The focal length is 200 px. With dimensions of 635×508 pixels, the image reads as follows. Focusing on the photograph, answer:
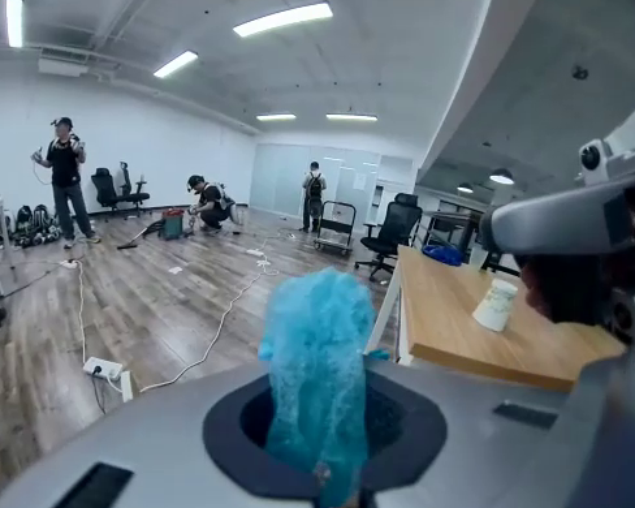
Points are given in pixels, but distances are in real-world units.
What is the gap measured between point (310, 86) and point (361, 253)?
4.42 metres

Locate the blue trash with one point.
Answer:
[316, 366]

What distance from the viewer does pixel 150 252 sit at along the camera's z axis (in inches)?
80.41

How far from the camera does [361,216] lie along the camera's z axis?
582.5cm

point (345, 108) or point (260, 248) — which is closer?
point (260, 248)

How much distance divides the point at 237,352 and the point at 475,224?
1.63 metres

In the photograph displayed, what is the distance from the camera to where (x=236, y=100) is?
4.66 metres

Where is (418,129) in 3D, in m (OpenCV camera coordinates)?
(2.752, -3.384, 4.523)

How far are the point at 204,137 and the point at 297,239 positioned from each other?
4.24 metres

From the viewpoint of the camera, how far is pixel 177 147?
4.11m

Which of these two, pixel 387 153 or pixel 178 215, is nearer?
pixel 178 215

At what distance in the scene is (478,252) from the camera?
842mm

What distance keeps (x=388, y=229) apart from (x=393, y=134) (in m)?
3.71

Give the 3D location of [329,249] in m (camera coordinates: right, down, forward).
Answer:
(0.224, -0.083, 3.538)

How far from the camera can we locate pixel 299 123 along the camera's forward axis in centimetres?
552.3

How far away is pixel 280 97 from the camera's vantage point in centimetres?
473.8

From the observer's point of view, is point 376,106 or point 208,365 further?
point 376,106

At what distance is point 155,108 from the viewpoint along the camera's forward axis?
126.57 inches
